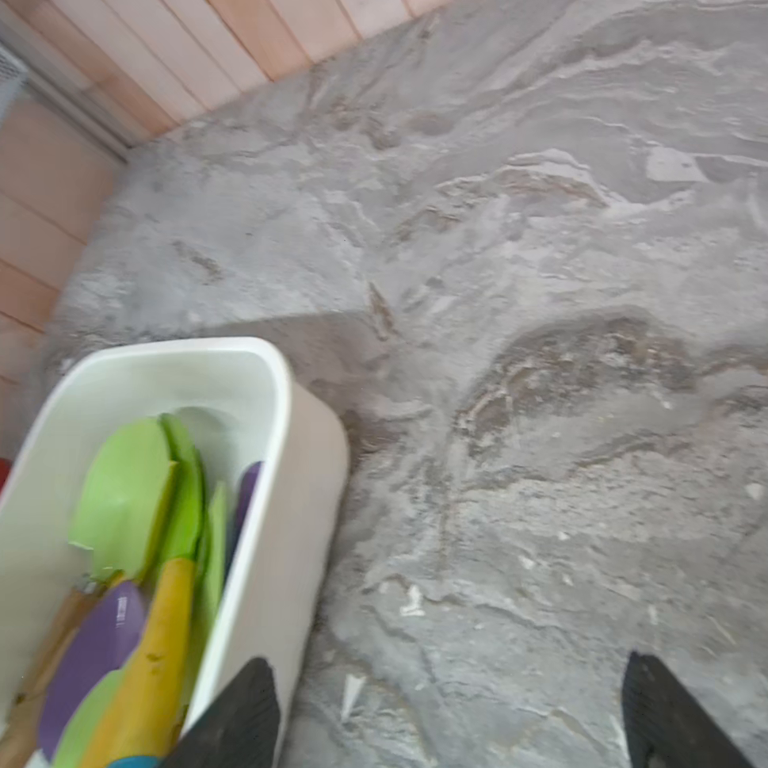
The left/right gap between the gripper fingers and the purple blade @ (103,643) measures twenty-two centimetres left.
To face the wooden handle @ (8,756) head-on, the hand should translate twenty-six centimetres left and twenty-three centimetres down.
Measured from the camera, the purple blade @ (103,643) is thirty-two centimetres away.
Measured along the approach axis, the fingertips are short of the wooden handle @ (8,756) by twelve centimetres.
